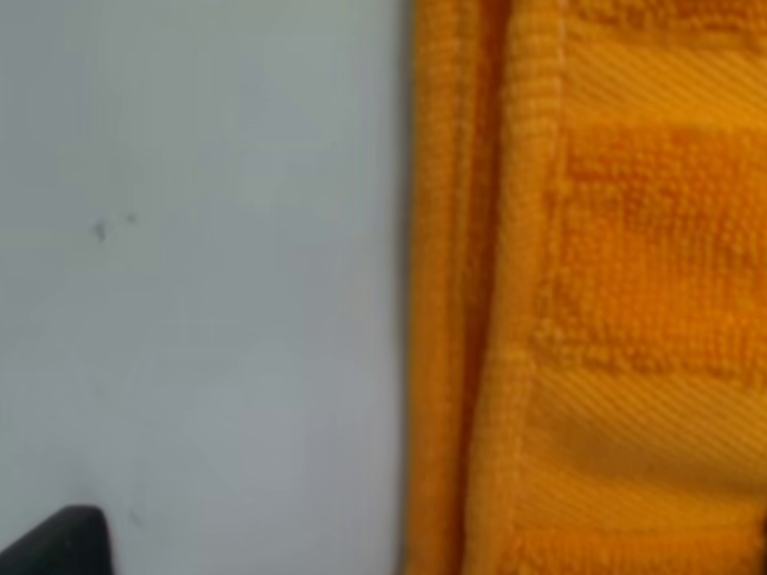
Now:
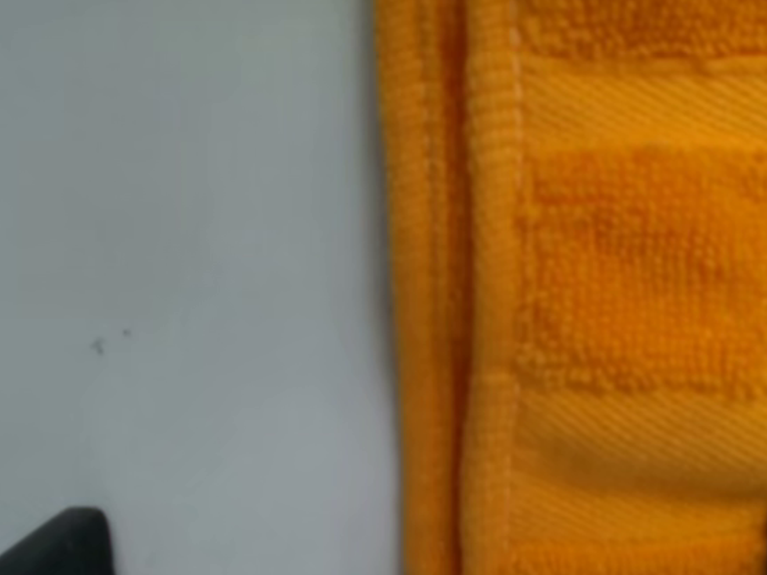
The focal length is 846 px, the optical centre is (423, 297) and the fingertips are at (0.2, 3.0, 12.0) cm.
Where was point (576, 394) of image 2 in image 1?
[593, 373]
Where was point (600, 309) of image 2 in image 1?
[622, 289]
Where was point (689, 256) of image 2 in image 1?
[717, 240]
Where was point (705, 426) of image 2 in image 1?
[719, 412]
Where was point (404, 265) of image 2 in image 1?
[424, 227]
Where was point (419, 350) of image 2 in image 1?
[433, 316]
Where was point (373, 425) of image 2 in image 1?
[378, 392]
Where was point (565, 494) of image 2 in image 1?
[574, 481]
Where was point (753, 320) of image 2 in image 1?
out of view
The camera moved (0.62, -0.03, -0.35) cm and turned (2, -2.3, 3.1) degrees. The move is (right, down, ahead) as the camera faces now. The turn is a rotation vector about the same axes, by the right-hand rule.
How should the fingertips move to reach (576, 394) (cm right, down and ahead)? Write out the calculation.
Same point in image 1: (593, 373)
Lens distortion: small
With the camera's turn undone = (593, 373) rotated by (-2, 2.3, -3.1) degrees = (634, 393)
Shift in x = 634 - 576 = 58 px
Pixels from centre = 634 - 423 = 211 px
Depth = (focal length * move right - pixels from centre * move ahead) / shift = (846 * 0.62 - 211 * (-0.35)) / 58 = (524.52 - (-73.85)) / 58 = 598.37 / 58 = 10.3 cm
Right of the camera = (x - centre x) * depth / focal length = (576 - 423) * 10.3 / 846 = 1.9 cm
Down from the camera = (y - centre y) * depth / focal length = (394 - 297) * 10.3 / 846 = 1.2 cm
From the fingertips = (right, down, depth) - fingertips = (1.9, 1.2, 10.3) - (0.2, 3.0, 12.0) = (1.7, -1.8, -1.7) cm
Between the fingers? no
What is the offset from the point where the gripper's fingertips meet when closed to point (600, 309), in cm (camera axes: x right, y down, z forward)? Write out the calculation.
Same point in image 1: (622, 289)
Lens distortion: small
With the camera's turn undone = (622, 289) rotated by (-2, 2.3, -3.1) degrees = (658, 307)
Shift in x = 658 - 600 = 58 px
Pixels from centre = 658 - 423 = 235 px
Depth = (focal length * move right - pixels from centre * move ahead) / shift = (846 * 0.62 - 235 * (-0.35)) / 58 = (524.52 - (-82.25)) / 58 = 606.77 / 58 = 10.5 cm
Right of the camera = (x - centre x) * depth / focal length = (600 - 423) * 10.5 / 846 = 2.2 cm
Down from the camera = (y - centre y) * depth / focal length = (309 - 297) * 10.5 / 846 = 0.1 cm
From the fingertips = (right, down, depth) - fingertips = (2.2, 0.1, 10.5) - (0.2, 3.0, 12.0) = (2.0, -2.9, -1.5) cm
Between the fingers? no
